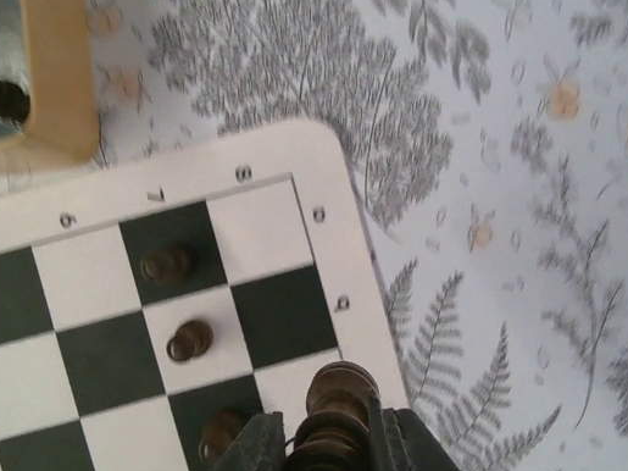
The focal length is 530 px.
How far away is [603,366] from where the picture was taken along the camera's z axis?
21.8 centimetres

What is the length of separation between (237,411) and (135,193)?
99mm

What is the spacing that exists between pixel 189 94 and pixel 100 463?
0.514 ft

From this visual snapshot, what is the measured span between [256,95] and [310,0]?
46mm

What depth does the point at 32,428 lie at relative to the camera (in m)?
0.214

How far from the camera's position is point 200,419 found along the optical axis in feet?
0.705

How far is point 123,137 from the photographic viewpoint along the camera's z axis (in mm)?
219

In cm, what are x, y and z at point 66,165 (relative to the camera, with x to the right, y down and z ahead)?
(-9.9, -2.8, 21.2)

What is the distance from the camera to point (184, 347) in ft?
0.626

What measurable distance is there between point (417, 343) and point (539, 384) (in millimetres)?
56

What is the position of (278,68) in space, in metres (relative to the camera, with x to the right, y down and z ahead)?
(-0.015, -0.069, 0.220)

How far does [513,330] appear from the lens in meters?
0.218

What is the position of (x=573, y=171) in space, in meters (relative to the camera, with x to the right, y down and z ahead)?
(0.110, -0.027, 0.220)

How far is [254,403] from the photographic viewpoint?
0.706 ft

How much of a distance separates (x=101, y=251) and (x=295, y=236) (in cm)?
8.0

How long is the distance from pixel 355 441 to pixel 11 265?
18.4cm

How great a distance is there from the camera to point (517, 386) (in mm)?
218

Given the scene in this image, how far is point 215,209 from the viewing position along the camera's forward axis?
21.7 centimetres
